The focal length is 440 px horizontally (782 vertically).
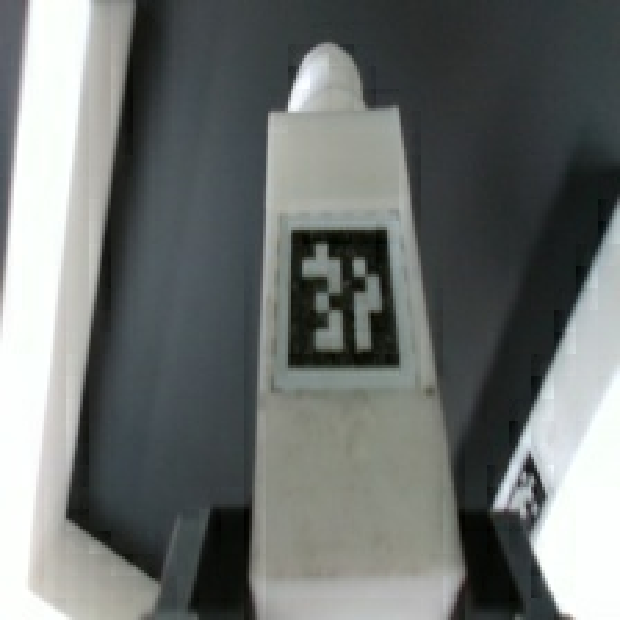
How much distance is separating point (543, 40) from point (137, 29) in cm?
15.4

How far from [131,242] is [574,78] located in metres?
0.180

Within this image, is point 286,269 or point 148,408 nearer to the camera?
point 286,269

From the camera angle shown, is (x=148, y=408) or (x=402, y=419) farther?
(x=148, y=408)

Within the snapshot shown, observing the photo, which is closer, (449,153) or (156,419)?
(449,153)

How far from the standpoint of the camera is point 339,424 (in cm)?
7.0

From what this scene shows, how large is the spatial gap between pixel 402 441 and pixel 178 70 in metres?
0.141

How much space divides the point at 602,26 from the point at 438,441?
139 mm

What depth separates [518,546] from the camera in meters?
0.077

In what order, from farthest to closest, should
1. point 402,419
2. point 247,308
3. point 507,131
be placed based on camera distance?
1. point 247,308
2. point 507,131
3. point 402,419

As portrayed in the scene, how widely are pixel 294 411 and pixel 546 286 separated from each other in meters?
0.144

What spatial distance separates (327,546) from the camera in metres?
0.064

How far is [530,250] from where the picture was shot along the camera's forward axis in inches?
6.87

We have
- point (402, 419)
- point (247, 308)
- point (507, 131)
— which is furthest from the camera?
point (247, 308)

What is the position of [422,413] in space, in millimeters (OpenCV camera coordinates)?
(17, 10, 71)

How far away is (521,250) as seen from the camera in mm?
175

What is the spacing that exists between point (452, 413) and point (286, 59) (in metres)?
0.110

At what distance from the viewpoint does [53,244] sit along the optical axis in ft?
0.532

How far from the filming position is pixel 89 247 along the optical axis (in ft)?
0.612

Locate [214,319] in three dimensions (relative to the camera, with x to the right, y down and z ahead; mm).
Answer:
(-44, 4, 194)

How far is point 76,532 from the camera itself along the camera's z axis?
0.724 feet

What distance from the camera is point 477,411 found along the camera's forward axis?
190mm

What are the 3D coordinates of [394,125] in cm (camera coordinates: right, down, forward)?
(1.7, -2.2, 9.5)
